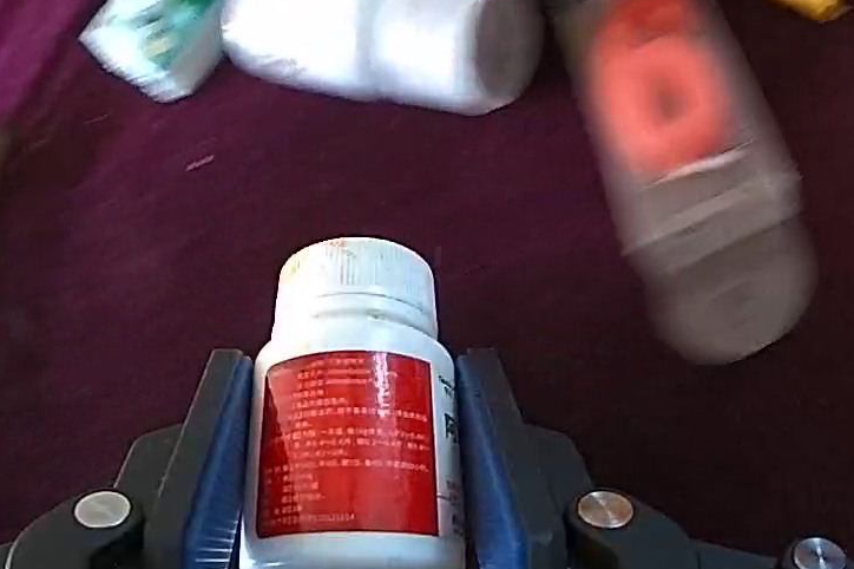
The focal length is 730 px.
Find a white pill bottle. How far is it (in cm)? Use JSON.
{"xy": [355, 468], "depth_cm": 9.5}
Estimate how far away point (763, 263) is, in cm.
11.2
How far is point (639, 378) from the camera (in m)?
0.117
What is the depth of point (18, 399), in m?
0.232
